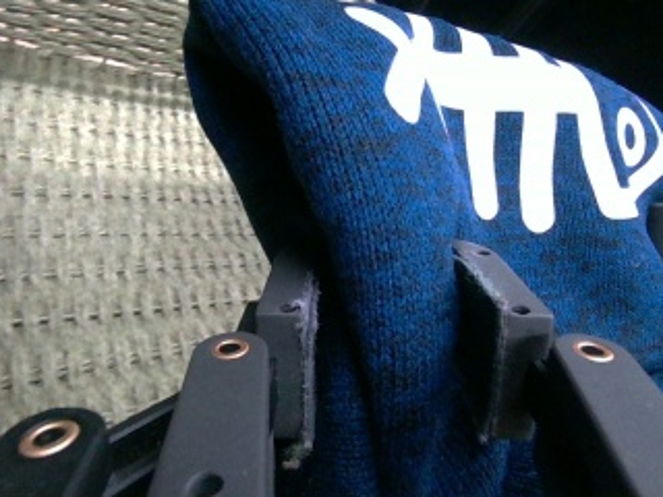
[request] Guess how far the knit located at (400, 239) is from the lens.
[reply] Roughly 3.0 in.
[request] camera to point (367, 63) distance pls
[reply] Roughly 3.4 in.
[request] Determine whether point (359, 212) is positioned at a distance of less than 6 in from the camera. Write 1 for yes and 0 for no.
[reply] 1
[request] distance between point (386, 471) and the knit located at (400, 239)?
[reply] Roughly 1.7 in.
